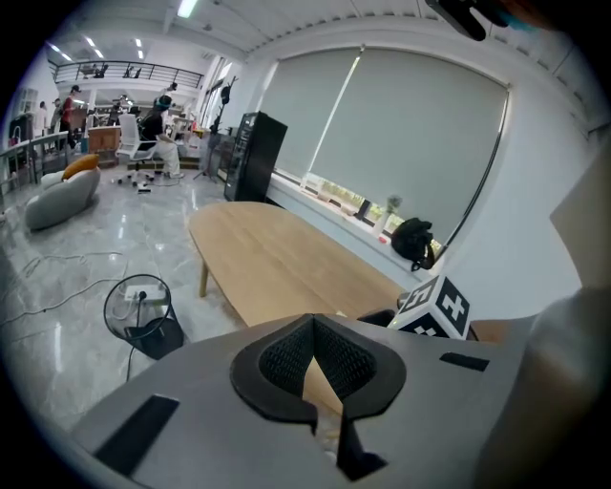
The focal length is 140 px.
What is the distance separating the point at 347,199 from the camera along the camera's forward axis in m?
1.64

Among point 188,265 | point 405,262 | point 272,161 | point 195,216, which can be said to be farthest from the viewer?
point 272,161

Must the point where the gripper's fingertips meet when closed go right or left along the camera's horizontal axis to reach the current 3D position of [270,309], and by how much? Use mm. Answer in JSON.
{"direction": "left", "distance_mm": 81}

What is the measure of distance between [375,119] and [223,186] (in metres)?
2.25

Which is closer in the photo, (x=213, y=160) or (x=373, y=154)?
(x=373, y=154)

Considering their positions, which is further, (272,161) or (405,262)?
(272,161)

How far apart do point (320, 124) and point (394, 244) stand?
164.2 cm

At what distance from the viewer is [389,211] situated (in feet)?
3.81

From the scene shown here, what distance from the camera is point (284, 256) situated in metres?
0.41

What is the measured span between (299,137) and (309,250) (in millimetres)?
1912

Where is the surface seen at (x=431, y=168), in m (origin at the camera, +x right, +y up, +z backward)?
(1.092, 0.669, -0.971)

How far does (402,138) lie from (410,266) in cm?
120.4

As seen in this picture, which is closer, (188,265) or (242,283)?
(242,283)

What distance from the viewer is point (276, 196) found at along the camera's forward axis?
185.4 cm

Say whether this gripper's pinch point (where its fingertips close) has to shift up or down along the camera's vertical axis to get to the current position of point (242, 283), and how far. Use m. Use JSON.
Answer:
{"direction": "down", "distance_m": 0.029}

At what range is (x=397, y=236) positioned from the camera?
1.11 metres

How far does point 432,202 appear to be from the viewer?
3.408 feet

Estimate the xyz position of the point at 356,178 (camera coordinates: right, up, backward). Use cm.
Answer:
(49.5, 69.0, -140.7)

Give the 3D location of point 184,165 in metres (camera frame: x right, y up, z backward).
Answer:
(-2.464, 1.532, -2.102)

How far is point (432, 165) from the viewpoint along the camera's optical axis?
0.96 metres

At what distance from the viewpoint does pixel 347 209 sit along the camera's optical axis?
1.54 metres

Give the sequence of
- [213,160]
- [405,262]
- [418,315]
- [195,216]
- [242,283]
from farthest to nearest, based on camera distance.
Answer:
[213,160] > [405,262] > [195,216] > [242,283] > [418,315]

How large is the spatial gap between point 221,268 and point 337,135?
1.79 metres

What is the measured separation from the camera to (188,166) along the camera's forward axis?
2.18 meters

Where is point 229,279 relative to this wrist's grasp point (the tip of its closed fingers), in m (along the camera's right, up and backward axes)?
(-0.172, -0.021, -0.157)

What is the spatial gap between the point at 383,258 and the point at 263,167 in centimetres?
155.2

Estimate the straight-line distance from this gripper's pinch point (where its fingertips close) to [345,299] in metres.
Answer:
0.26
